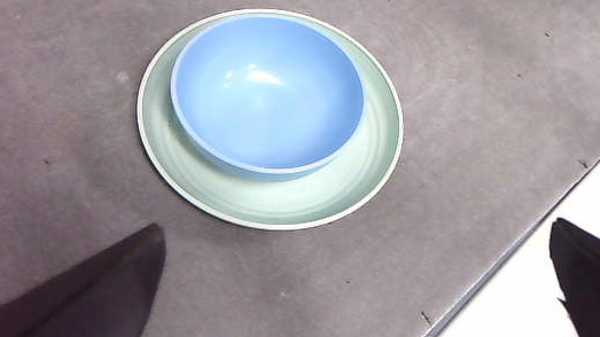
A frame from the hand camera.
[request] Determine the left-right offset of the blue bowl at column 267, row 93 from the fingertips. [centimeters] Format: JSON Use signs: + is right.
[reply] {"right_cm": -7.7}
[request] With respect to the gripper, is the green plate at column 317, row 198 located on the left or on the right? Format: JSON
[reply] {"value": "left"}
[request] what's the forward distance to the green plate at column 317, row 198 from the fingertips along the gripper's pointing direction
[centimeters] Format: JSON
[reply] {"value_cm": 23.3}
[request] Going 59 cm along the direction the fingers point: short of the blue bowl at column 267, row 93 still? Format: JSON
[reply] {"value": false}
